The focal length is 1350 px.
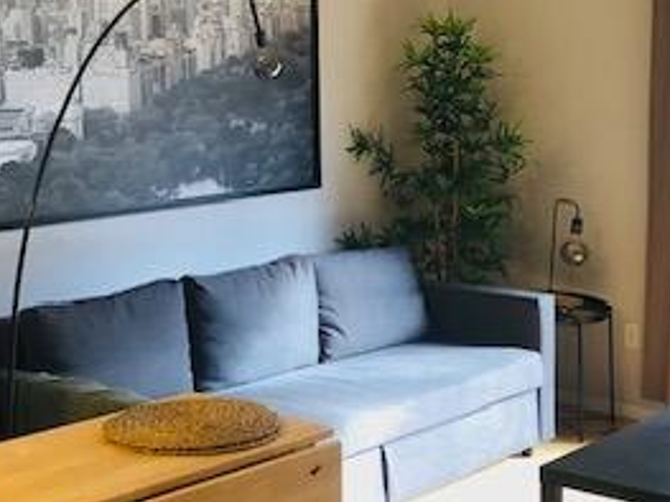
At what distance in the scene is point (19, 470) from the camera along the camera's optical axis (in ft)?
7.62

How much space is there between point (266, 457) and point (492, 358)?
106 inches

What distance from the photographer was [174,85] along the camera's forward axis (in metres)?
4.82

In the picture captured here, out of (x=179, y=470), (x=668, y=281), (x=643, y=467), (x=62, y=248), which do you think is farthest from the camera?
(x=668, y=281)

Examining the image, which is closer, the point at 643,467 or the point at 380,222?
the point at 643,467

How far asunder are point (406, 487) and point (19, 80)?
1.87 meters

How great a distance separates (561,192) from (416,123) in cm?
69

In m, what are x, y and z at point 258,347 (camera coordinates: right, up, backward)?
(-0.27, -0.34, -4.73)

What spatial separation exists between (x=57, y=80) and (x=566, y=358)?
8.56 feet

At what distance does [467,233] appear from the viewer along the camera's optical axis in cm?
564

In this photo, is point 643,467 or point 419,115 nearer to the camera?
point 643,467

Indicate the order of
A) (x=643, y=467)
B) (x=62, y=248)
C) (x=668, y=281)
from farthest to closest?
(x=668, y=281)
(x=62, y=248)
(x=643, y=467)

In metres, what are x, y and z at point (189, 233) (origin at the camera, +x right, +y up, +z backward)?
(-0.54, 0.07, -4.99)

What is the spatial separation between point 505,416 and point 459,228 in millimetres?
934

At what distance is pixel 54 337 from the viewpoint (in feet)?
13.5

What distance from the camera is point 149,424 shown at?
2496 mm

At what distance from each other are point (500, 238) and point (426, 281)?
1.48 ft

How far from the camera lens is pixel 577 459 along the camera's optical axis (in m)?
3.78

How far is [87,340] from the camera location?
13.7 feet

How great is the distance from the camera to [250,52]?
5.14 meters

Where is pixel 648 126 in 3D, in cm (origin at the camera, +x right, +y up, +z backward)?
(126, 50, -552)

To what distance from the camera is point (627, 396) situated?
226 inches

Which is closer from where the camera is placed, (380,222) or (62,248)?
(62,248)
